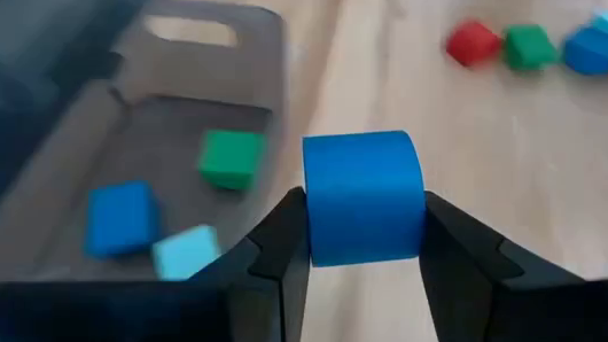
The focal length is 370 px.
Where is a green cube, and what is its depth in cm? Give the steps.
Position in the image: (228, 161)
Edges: (201, 152), (258, 165)
Size in the image = sqrt((258 - 201)^2 + (165 - 152)^2) = 58 px
Physical size ≈ 3.6 cm
Distance = focal length * physical size / size in the image = 370 * 3.6 / 58 = 23.0 cm
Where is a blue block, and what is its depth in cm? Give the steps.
Position in the image: (122, 209)
Edges: (113, 186), (126, 252)
Size in the image = sqrt((126 - 113)^2 + (252 - 186)^2) = 67 px
Physical size ≈ 3.8 cm
Distance = focal length * physical size / size in the image = 370 * 3.8 / 67 = 21.0 cm
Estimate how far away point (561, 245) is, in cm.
21.8
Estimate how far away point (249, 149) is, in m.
0.233
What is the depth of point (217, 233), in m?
0.221
